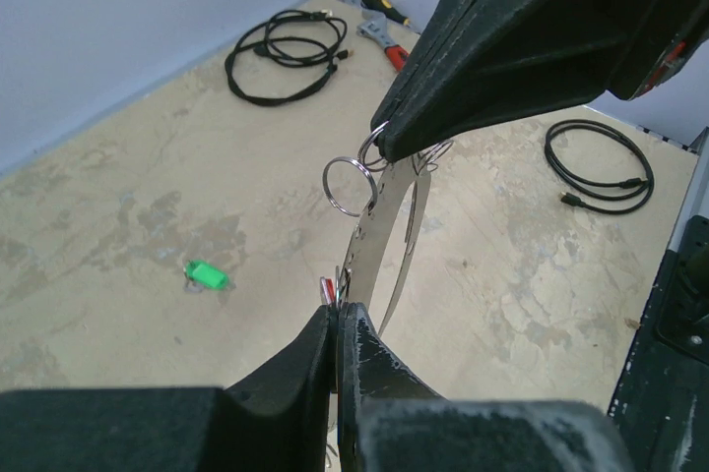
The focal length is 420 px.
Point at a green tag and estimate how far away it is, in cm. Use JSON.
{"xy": [207, 275], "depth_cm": 44.7}
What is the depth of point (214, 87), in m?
0.635
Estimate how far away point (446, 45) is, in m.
0.118
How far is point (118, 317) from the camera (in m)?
0.422
